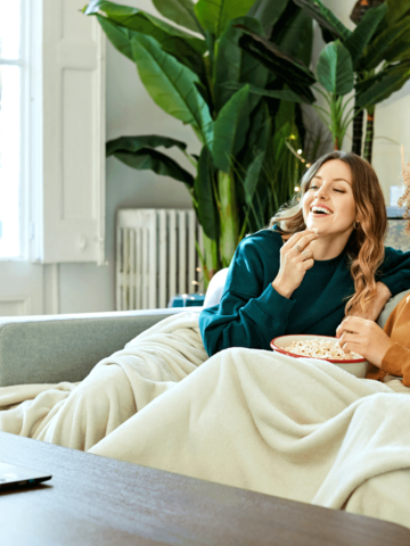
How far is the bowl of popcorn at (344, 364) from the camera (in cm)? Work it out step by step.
Opposite edges: (275, 337), (368, 365)
Physical size ~ 24.3 cm
Size in the image = sqrt((368 - 275)**2 + (365 - 337)**2) = 97 px
Focal length ~ 770 px
Distance = focal length * physical size / size in the image = 770 * 24.3 / 97 = 192.9 cm
